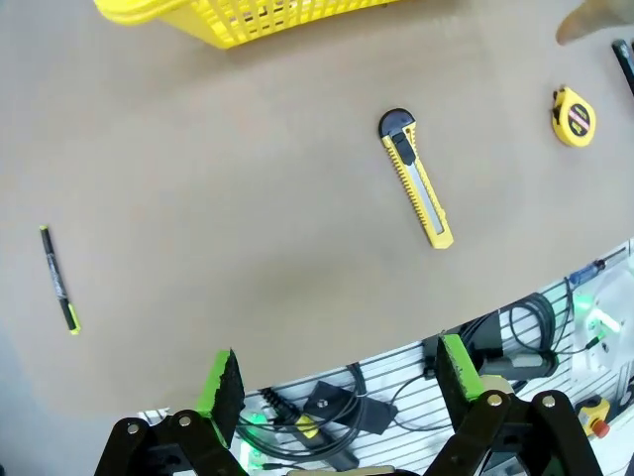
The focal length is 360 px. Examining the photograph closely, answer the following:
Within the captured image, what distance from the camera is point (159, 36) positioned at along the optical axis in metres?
0.30

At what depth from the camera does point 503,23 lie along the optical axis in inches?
12.26

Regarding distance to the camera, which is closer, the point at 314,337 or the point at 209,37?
the point at 209,37

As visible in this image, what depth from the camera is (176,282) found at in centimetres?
35.2

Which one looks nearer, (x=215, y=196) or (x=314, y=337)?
(x=215, y=196)

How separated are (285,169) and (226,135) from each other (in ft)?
0.22

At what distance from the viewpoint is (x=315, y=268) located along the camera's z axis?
355 millimetres

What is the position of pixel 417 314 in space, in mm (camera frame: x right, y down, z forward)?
(110, 81, 370)

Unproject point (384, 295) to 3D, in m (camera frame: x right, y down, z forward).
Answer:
(0.072, 0.057, 0.364)

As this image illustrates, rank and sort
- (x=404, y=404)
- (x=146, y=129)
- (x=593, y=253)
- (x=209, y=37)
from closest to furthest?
(x=209, y=37) → (x=146, y=129) → (x=593, y=253) → (x=404, y=404)

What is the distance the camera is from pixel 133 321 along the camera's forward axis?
1.177 feet

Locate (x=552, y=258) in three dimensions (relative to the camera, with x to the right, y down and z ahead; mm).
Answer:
(286, 22, 367)

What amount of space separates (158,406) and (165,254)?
19.7cm

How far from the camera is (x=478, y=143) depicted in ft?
1.11

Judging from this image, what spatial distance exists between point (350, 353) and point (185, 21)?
0.35 meters

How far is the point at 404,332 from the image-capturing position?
37.4cm

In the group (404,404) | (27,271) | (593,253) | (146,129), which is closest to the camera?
(146,129)

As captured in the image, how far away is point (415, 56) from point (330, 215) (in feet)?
0.60

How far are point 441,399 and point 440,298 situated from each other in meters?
0.30

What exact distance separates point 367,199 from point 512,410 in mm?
273

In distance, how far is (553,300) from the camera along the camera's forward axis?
53.8 centimetres

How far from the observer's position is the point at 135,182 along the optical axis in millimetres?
331

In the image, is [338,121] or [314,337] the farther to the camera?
[314,337]
